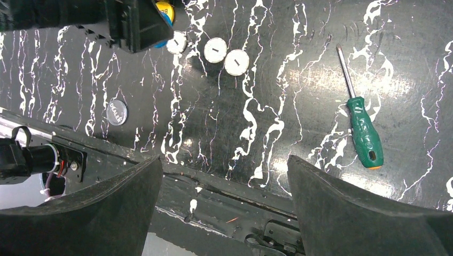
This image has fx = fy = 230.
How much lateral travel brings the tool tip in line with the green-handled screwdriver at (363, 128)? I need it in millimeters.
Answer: 165 millimeters right
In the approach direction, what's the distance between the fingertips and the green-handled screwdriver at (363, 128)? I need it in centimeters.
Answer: around 9.3 centimeters
